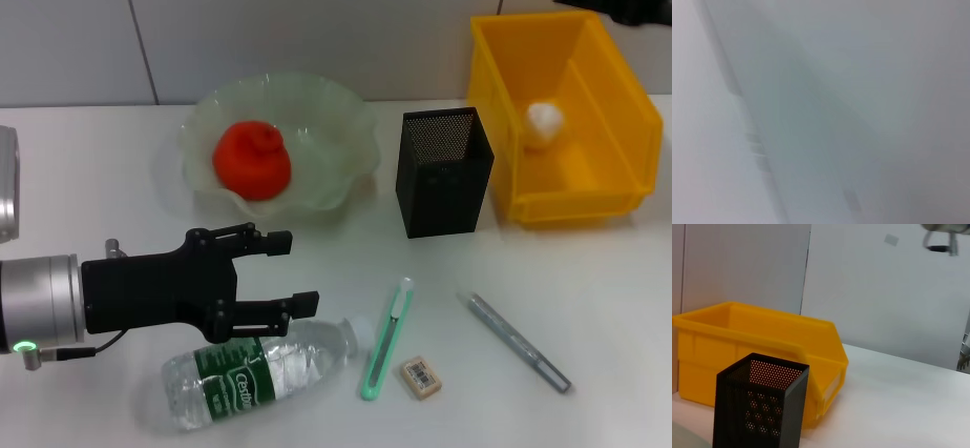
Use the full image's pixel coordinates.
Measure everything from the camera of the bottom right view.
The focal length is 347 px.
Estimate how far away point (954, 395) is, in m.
0.64
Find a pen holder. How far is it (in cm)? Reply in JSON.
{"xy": [760, 408], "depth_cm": 33.3}
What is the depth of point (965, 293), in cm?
78.1
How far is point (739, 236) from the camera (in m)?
0.57
